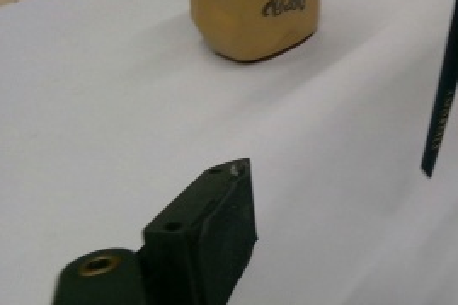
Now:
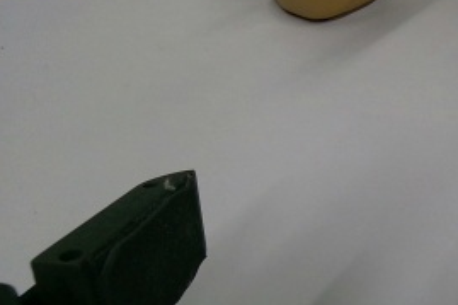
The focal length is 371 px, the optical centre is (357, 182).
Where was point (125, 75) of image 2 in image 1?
[35, 125]
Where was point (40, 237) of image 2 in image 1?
out of view
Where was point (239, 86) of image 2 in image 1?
[158, 135]
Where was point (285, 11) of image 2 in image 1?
[214, 52]
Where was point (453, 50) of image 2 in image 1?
[381, 91]
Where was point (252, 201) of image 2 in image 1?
hidden
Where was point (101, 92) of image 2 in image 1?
[5, 145]
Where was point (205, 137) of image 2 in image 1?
[115, 193]
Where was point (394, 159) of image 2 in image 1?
[311, 211]
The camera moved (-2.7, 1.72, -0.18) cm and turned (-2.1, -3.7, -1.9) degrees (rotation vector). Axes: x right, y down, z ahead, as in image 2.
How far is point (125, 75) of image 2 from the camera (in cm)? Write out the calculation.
Match in image 1: (35, 125)
Lens distortion: small
With the camera's turn undone = (35, 125) rotated by (2.1, 3.7, 1.9) degrees = (75, 104)
Parallax in x = 75 - 125 = -50 px
Pixels from centre = 75 - 357 = -282 px
Depth = (focal length * move right - pixels from centre * move ahead) / parallax = (371 * (-2.7) - (-282) * (-0.18)) / (-50) = (-1001.7 - 50.76) / (-50) = -1052.46 / (-50) = 21.0 cm
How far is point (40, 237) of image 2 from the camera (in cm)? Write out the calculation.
Match in image 1: out of view, so can't triangulate
Estimated depth: about 14.5 cm
